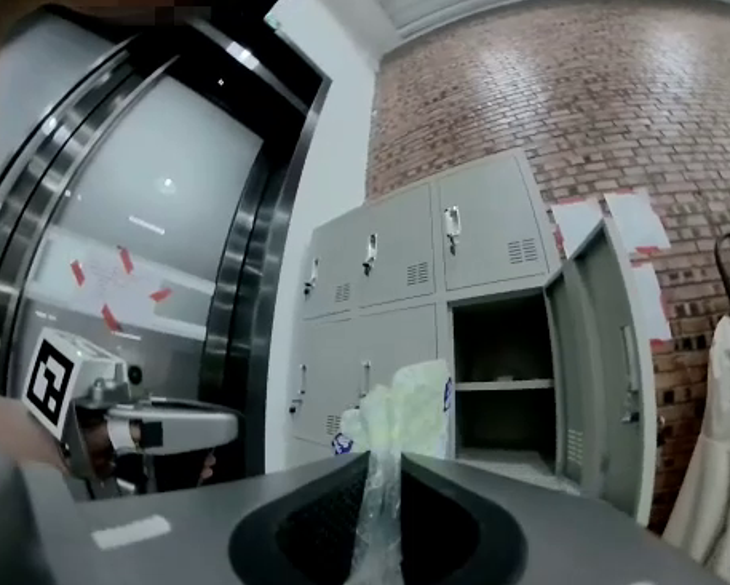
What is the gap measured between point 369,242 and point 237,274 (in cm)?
60.9

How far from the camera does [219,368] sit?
87.3cm

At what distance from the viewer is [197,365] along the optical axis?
0.82 meters

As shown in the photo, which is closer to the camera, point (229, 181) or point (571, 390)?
point (571, 390)

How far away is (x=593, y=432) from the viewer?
23.4 cm

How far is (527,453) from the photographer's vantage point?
507 mm

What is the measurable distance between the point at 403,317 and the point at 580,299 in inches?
17.51

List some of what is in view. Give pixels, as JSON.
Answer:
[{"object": "packet", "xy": [400, 411]}]

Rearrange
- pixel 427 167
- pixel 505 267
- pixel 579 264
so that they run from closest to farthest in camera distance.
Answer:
1. pixel 579 264
2. pixel 505 267
3. pixel 427 167

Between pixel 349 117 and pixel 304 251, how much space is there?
4.328 ft

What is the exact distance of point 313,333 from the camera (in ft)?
2.91

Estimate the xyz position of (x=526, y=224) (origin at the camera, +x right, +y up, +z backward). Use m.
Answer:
(0.408, 0.190, -0.545)

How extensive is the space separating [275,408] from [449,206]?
2.992ft

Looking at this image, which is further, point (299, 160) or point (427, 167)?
point (427, 167)

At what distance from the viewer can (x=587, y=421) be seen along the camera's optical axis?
0.26 metres

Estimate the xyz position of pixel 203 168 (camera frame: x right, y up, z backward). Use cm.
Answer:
(-73.6, 58.3, -98.7)

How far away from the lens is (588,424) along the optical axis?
0.822 feet

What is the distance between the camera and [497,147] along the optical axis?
1.16 m
